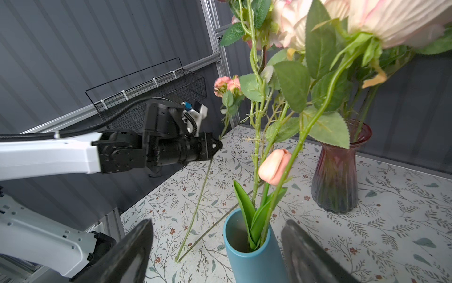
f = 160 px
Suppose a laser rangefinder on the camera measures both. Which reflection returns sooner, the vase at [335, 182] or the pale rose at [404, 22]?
the pale rose
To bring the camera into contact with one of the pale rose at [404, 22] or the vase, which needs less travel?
the pale rose
